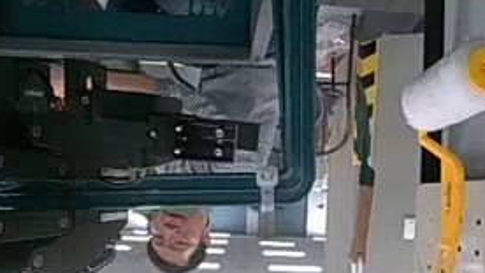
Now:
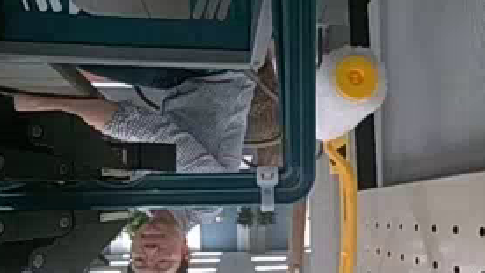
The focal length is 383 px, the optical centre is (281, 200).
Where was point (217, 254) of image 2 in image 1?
[225, 236]
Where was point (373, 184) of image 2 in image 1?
[437, 177]
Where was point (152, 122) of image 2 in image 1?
[192, 101]
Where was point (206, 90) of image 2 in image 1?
[243, 74]
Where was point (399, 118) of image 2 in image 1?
hidden
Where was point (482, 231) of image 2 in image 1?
out of view
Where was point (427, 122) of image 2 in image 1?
out of view
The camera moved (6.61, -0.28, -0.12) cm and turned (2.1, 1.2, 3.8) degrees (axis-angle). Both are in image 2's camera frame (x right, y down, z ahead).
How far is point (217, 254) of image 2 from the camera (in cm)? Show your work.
Match in image 1: (225, 236)
Lens distortion: small
Corrected for the turn = (225, 236) rotated by (-2.1, -1.2, -3.8) degrees = (220, 254)
Disparity in x = 220 - 217 = 3 px, too small to triangulate
Estimated depth ≈ 555.5 cm
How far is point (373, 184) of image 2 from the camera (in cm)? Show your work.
Match in image 1: (437, 177)
Lens distortion: small
Corrected for the turn = (437, 177) rotated by (-2.1, -1.2, -3.8) degrees = (426, 181)
Disparity in x = 426 - 373 = 53 px
Pixels from centre = 426 - 281 = 145 px
Depth = (focal length × move right - pixels from centre × move ahead) / disparity = (383 × 6.61 - 145 × (-0.12)) / 53 = (2531.63 - (-17.4)) / 53 = 2549.03 / 53 = 48.1 cm
